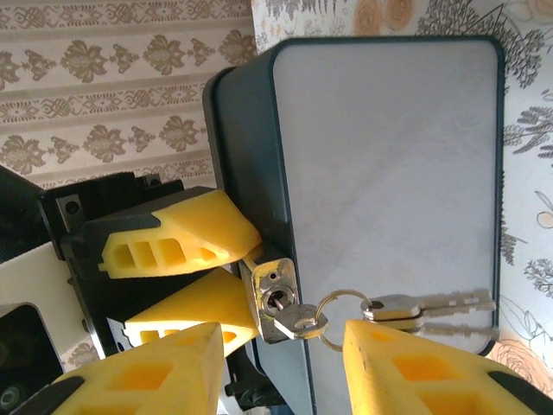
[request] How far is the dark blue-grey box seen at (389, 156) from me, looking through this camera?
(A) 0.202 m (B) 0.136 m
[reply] (B) 0.136 m
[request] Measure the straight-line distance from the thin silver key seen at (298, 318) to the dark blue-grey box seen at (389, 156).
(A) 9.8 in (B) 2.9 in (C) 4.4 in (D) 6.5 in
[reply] (B) 2.9 in
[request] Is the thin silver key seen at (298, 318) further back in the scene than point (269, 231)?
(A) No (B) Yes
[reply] (A) No
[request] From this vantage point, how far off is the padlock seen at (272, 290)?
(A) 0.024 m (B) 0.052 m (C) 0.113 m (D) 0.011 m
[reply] (C) 0.113 m
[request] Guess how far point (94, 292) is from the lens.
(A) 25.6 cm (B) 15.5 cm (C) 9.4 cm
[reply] (B) 15.5 cm
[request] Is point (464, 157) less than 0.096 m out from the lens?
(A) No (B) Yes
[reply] (A) No
